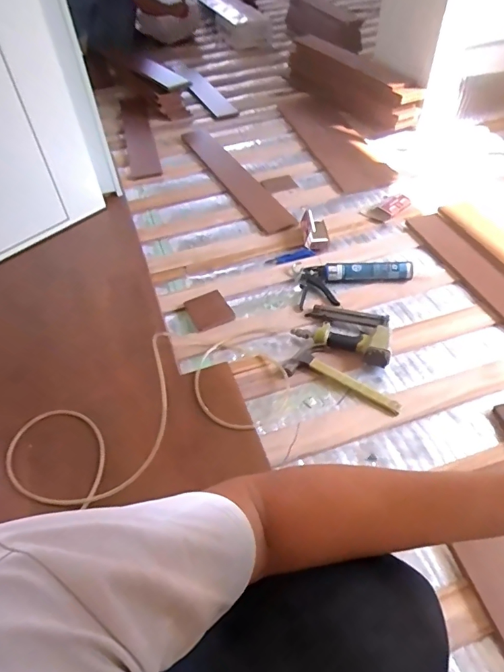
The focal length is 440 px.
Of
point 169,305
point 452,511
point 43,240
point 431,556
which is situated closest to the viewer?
point 452,511

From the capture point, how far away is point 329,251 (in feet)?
5.043

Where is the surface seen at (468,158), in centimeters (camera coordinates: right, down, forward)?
(98.7, -80.9, 203.3)

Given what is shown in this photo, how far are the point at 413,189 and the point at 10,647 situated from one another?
6.210 ft

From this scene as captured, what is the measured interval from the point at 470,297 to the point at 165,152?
1507 millimetres

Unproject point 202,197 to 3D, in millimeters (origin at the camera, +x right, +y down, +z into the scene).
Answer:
(-209, -588, 1893)

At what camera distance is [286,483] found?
1.332 ft

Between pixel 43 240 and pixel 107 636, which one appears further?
pixel 43 240

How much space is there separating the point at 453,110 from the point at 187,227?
1528 millimetres

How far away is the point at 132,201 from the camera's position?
1.817m

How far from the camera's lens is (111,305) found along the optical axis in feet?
4.696

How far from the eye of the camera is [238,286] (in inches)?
57.44

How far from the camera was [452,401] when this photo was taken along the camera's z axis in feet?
3.571

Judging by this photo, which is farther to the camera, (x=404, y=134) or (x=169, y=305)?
(x=404, y=134)

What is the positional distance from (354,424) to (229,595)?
779 mm

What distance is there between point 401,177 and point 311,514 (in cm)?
176.6

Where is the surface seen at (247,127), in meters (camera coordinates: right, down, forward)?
(-0.027, -1.125, 2.405)

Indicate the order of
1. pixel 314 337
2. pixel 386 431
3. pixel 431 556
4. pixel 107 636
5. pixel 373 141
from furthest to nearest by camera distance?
pixel 373 141 → pixel 314 337 → pixel 386 431 → pixel 431 556 → pixel 107 636

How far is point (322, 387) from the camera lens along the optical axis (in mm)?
1134

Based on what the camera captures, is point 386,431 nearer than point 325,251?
Yes

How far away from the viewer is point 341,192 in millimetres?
1838

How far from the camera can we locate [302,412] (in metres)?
1.105

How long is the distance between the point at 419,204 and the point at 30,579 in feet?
5.781
